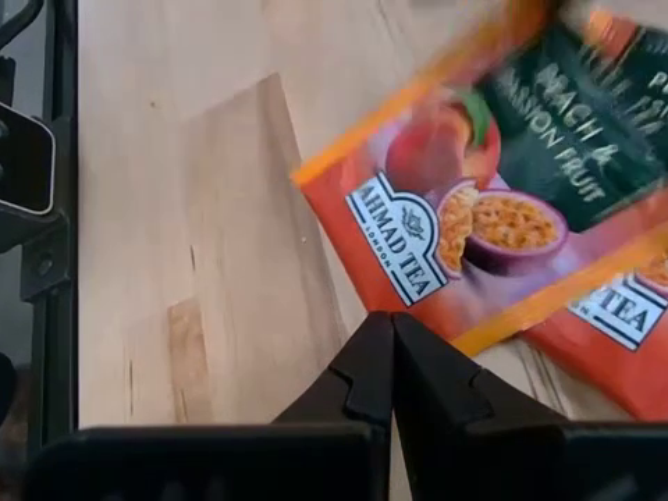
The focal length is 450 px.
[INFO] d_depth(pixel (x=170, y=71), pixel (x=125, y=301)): 0.030 metres
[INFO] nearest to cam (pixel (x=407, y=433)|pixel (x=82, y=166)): Pixel (x=407, y=433)
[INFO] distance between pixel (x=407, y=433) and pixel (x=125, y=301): 0.110 metres
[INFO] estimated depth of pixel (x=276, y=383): 0.123 metres
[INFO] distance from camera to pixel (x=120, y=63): 0.200 metres
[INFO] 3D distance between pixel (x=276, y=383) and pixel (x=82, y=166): 0.129 metres
